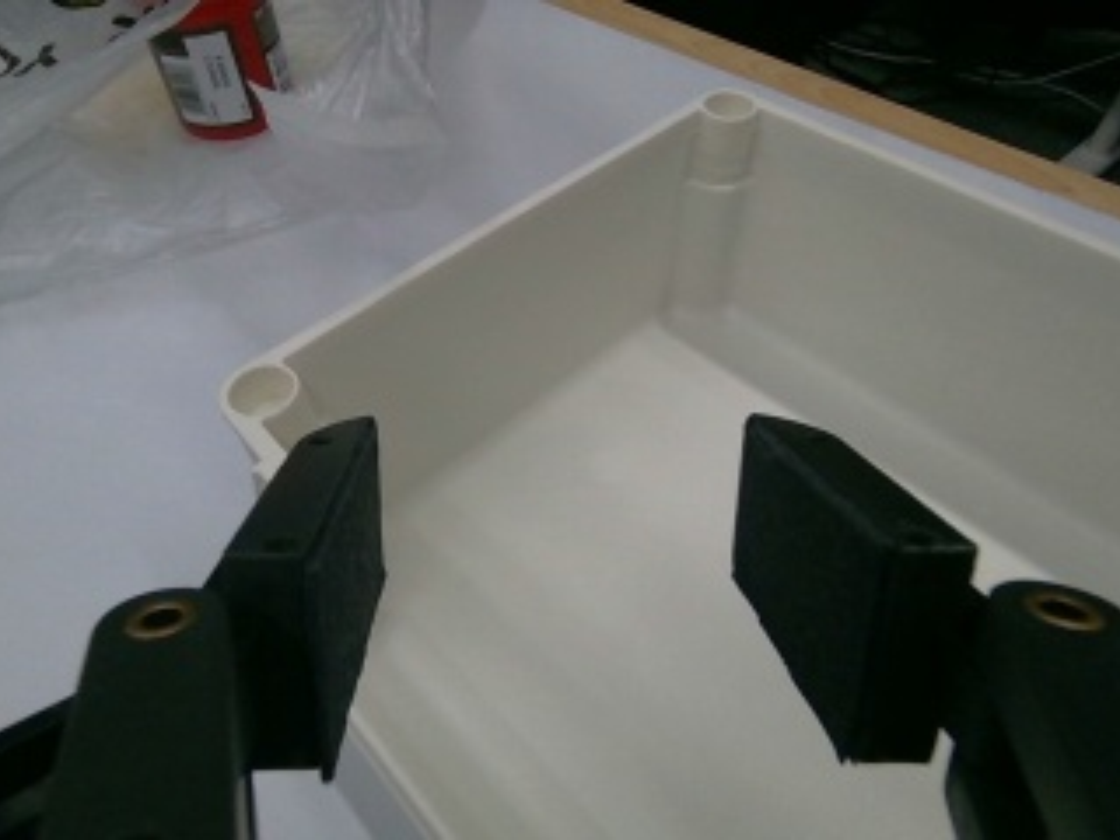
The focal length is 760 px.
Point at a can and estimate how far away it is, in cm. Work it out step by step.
Pixel: (222, 54)
Edge pixels: (167, 83), (283, 54)
Span in the image = √((283 - 167)² + (83 - 54)²) = 120 px
Real span ≈ 5.8 cm
Distance from the camera = focal length × real span / span in the image = 760 × 5.8 / 120 = 36.7 cm
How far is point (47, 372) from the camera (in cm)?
29.9
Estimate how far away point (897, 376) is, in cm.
25.2
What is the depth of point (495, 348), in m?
0.239
